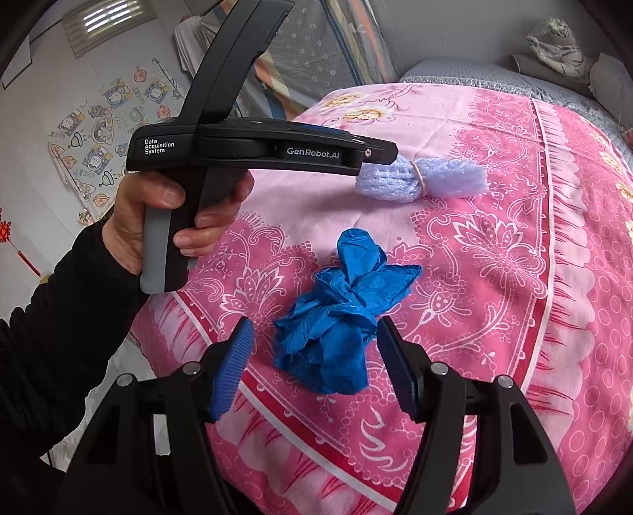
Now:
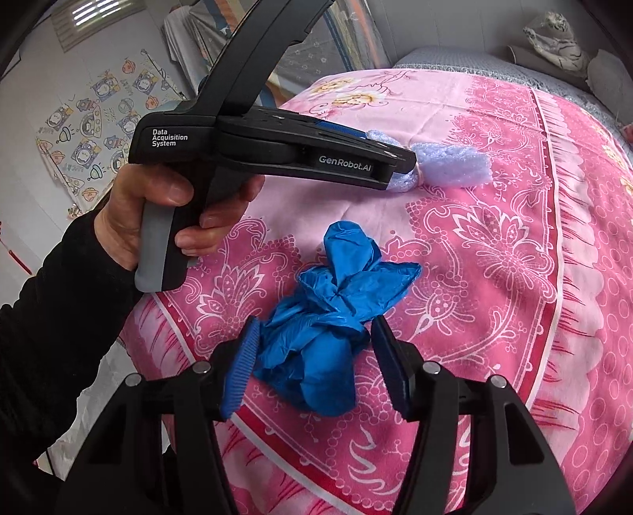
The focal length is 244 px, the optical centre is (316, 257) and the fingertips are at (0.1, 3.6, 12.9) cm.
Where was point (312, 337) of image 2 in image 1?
[329, 326]
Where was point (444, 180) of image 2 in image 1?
[445, 191]
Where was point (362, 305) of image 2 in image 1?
[372, 299]
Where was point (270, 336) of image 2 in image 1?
[292, 325]
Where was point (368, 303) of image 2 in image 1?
[377, 298]
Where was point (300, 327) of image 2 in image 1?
[319, 316]
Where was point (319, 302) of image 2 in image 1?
[335, 295]
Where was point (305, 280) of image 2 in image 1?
[322, 278]
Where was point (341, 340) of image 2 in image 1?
[354, 330]
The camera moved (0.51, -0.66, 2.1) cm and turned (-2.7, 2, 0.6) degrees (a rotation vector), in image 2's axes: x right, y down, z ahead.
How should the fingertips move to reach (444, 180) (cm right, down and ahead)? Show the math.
In image 1: (445, 191)
Lens distortion: too large to triangulate
Depth ≈ 16.2 cm
Right of the camera ≈ 9.8 cm
Down from the camera ≈ -5.9 cm
Offset = (right, down, depth) - fingertips = (9.8, -5.9, 16.2) - (0.1, 3.6, 12.9) = (9.7, -9.5, 3.3) cm
Would the fingertips close on that exact spot? no
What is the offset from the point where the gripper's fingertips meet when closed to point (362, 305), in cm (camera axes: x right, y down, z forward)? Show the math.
In image 1: (372, 299)
Lens distortion: small
Corrected for the turn = (372, 299) rotated by (2.7, -2, -0.6) degrees = (363, 286)
Shift in y = 286 - 305 = -19 px
Pixels from centre = 286 - 257 = 29 px
Depth = (focal length * move down - pixels from centre * move ahead) / shift = (244 * (-0.66) - 29 * 2.1) / (-19) = (-161.04 - 60.9) / (-19) = -221.94 / (-19) = 11.7 cm
Right of the camera = (x - centre x) * depth / focal length = (362 - 316) * 11.7 / 244 = 2.2 cm
Down from the camera = (y - centre y) * depth / focal length = (305 - 257) * 11.7 / 244 = 2.3 cm
Offset = (right, down, depth) - fingertips = (2.2, 2.3, 11.7) - (0.1, 3.6, 12.9) = (2.1, -1.3, -1.2) cm
Would the fingertips close on that exact spot? maybe
